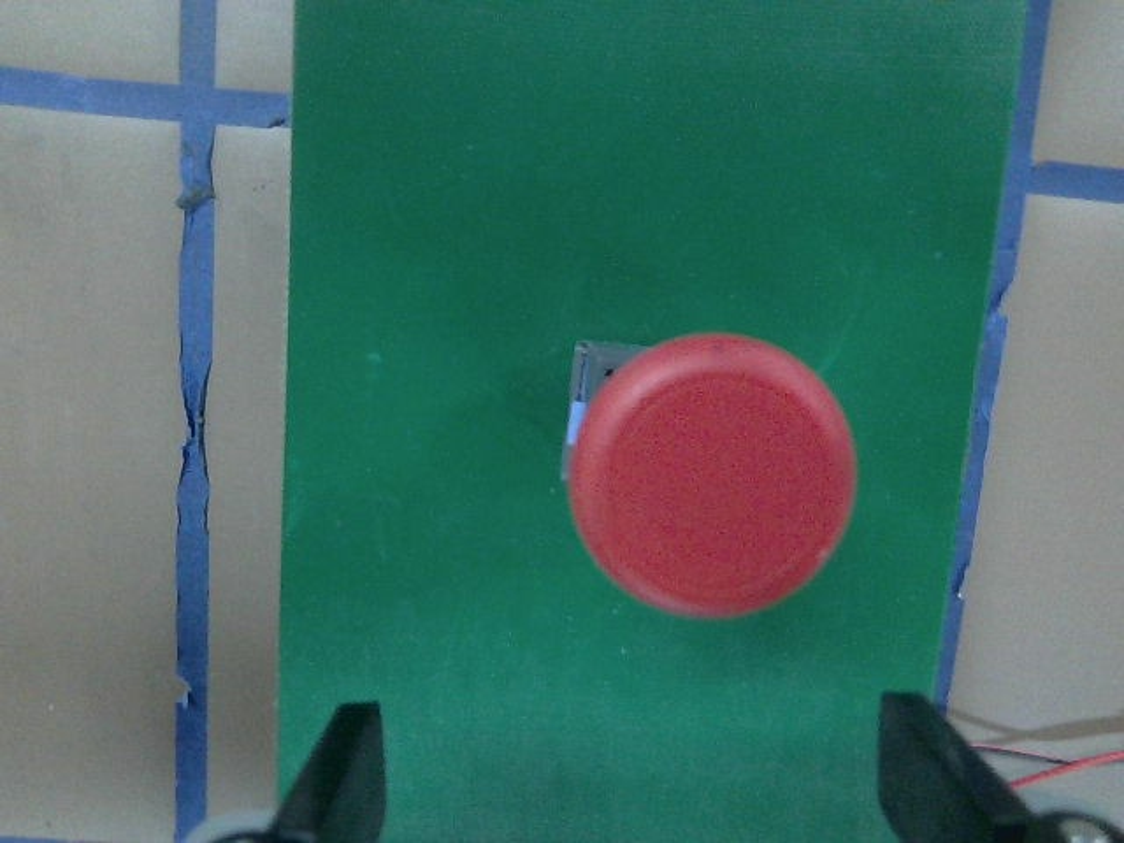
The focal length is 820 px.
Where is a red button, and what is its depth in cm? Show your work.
Location: (712, 466)
Opposite edges: (673, 612), (754, 341)
Apparent size = √((754 - 673)² + (612 - 341)²) = 283 px
True size ≈ 4.3 cm
Distance = focal length · true size / apparent size = 820 · 4.3 / 283 = 12.5 cm
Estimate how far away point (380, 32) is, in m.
0.163
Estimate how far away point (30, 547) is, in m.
0.251
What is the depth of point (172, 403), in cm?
24.5
